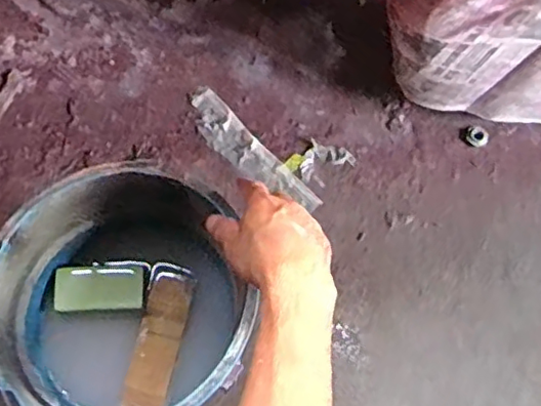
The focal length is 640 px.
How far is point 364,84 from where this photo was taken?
98.4cm

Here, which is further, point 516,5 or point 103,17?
point 103,17

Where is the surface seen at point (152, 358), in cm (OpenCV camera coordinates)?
(-13.0, 17.0, 70.0)

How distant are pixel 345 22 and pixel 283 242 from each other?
575mm

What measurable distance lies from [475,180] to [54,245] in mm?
587

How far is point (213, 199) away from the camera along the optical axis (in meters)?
0.63

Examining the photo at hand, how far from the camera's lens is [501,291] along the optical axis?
85.4cm

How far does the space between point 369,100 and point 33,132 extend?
0.50 metres

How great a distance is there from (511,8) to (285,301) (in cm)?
44.2

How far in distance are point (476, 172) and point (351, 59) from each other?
0.25 m

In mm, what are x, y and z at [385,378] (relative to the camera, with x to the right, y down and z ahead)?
(142, 217, 785)

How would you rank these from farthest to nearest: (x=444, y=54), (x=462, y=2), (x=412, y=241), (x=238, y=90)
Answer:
(x=238, y=90) > (x=412, y=241) > (x=444, y=54) > (x=462, y=2)

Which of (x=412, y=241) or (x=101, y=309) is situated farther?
(x=412, y=241)

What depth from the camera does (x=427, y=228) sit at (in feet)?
2.92

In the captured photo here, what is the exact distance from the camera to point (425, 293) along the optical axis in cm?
84.1

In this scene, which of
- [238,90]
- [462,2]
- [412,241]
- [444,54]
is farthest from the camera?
[238,90]

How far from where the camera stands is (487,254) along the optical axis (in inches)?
34.41

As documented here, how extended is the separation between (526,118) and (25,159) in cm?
73.0

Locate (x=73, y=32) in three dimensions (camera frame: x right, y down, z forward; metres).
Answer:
(-0.306, -0.265, 0.997)

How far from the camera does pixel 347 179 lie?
925mm

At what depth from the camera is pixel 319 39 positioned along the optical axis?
99.2 cm

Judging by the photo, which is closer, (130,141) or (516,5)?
(516,5)

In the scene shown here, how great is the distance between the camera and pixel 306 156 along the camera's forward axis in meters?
0.93
